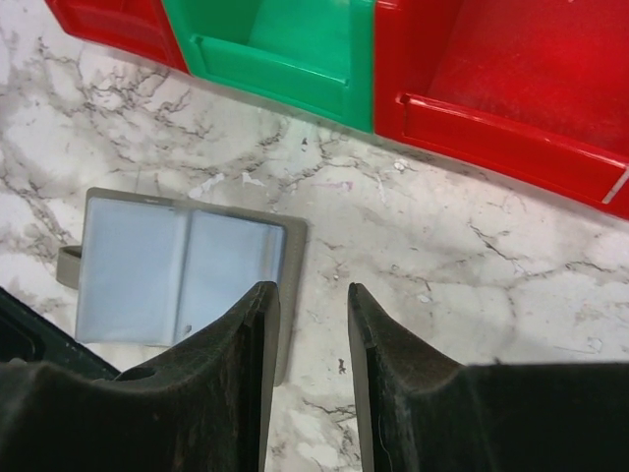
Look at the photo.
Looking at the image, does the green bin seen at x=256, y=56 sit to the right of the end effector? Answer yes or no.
No.
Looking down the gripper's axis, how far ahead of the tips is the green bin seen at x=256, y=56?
0.129m.
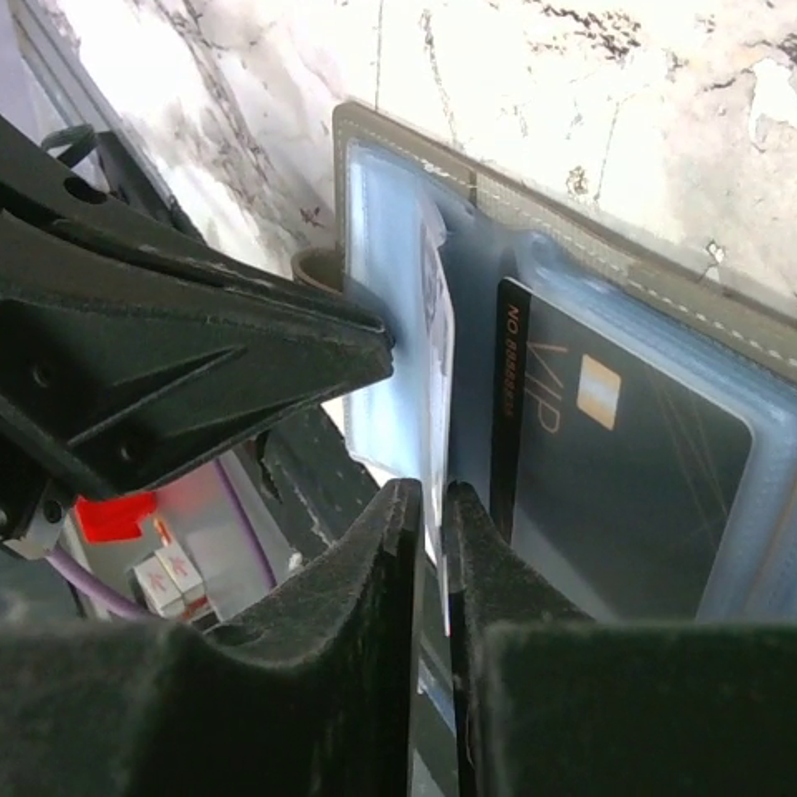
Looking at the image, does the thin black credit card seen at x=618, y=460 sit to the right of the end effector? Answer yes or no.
Yes.
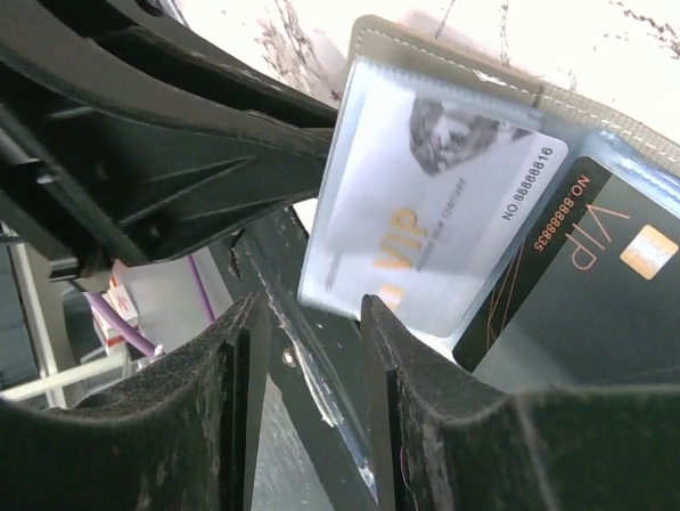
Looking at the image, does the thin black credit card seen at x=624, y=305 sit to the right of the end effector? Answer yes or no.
Yes.
